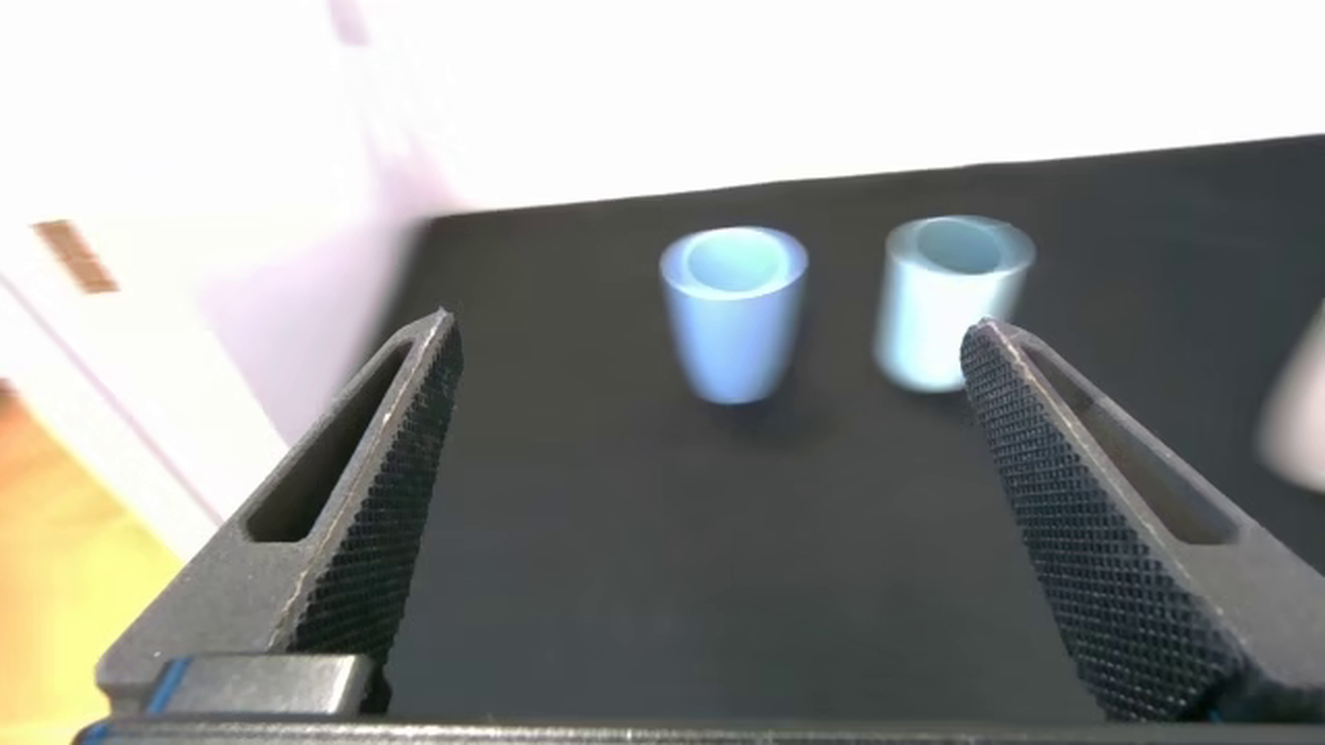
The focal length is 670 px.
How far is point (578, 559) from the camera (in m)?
0.390
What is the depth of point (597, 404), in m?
0.488
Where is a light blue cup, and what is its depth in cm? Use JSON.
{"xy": [735, 311], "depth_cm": 40.0}
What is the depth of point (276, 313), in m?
0.480
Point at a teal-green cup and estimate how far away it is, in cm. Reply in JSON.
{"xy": [953, 301], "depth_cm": 39.6}
